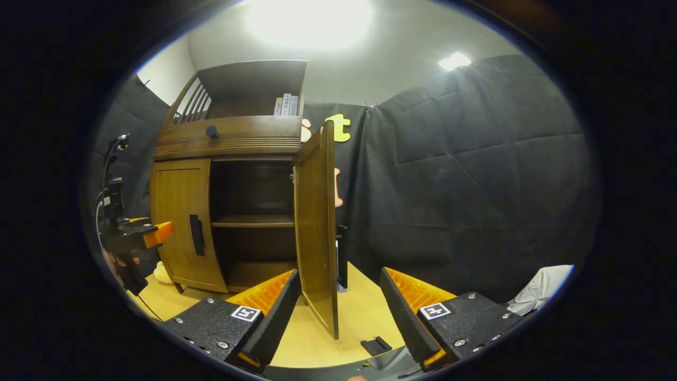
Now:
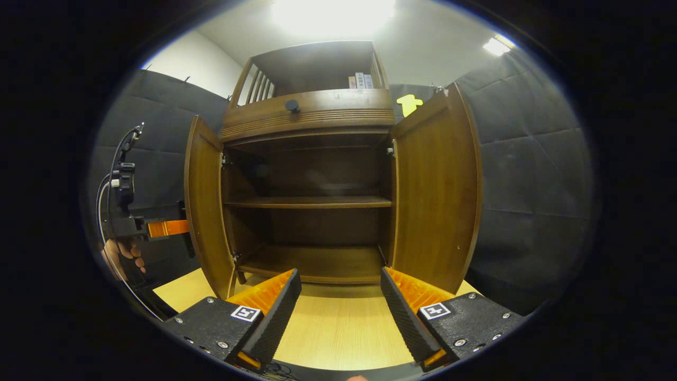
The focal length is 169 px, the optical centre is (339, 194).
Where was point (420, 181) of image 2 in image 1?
[305, 206]
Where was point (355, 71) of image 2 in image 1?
[287, 91]
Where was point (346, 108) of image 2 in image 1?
[257, 135]
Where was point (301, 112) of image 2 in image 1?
[219, 138]
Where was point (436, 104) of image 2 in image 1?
[315, 139]
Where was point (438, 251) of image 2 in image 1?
[318, 267]
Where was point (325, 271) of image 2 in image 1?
[246, 284]
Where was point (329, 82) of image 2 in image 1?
[258, 102]
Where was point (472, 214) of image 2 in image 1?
[328, 239]
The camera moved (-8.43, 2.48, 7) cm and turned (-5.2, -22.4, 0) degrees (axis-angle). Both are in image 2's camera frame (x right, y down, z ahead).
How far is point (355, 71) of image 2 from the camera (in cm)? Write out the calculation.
Same point in image 1: (287, 91)
Lens distortion: too large to triangulate
Depth ≈ 62.0 cm
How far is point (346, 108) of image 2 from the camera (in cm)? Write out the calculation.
Same point in image 1: (257, 135)
Lens distortion: too large to triangulate
Depth ≈ 41.4 cm
